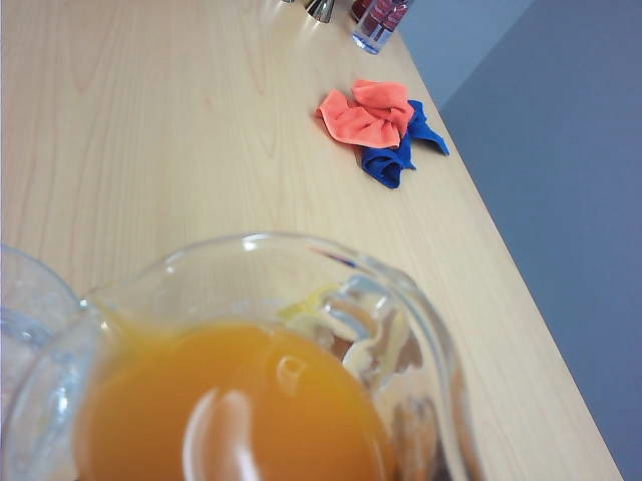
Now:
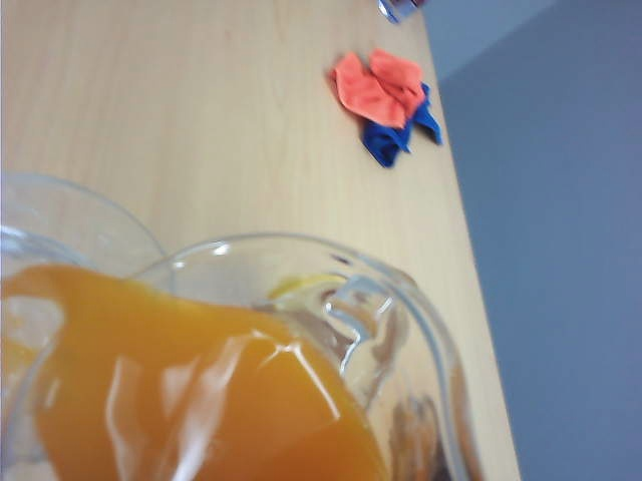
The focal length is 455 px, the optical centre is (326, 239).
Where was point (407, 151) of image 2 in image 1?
[412, 168]
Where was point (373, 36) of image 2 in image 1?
[355, 70]
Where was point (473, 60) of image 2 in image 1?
[474, 71]
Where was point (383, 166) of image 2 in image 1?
[389, 187]
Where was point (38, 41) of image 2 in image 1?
[25, 147]
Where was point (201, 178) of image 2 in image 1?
[200, 237]
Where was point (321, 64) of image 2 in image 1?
[306, 107]
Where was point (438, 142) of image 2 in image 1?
[445, 152]
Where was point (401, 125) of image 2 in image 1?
[397, 144]
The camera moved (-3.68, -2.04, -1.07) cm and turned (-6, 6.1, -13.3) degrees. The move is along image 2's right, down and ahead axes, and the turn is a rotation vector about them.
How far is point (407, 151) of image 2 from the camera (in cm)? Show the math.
Same point in image 1: (412, 168)
Lens distortion: small
Corrected for the turn = (412, 168) rotated by (6, -6.1, 13.3) degrees = (384, 137)
Disparity in x = 384 - 407 = -23 px
Pixels from centre = 384 - 326 = 58 px
Depth = (focal length * move right - pixels from centre * move ahead) / disparity = (455 * (-3.68) - 58 * (-1.07)) / (-23) = (-1674.4 - (-62.06)) / (-23) = -1612.34 / (-23) = 70.1 cm
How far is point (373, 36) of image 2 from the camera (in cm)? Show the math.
Same point in image 1: (355, 70)
Lens distortion: small
Corrected for the turn = (355, 70) rotated by (6, -6.1, 13.3) degrees = (352, 21)
Disparity in x = 352 - 373 = -21 px
Pixels from centre = 352 - 326 = 26 px
Depth = (focal length * move right - pixels from centre * move ahead) / disparity = (455 * (-3.68) - 26 * (-1.07)) / (-21) = (-1674.4 - (-27.82)) / (-21) = -1646.58 / (-21) = 78.4 cm
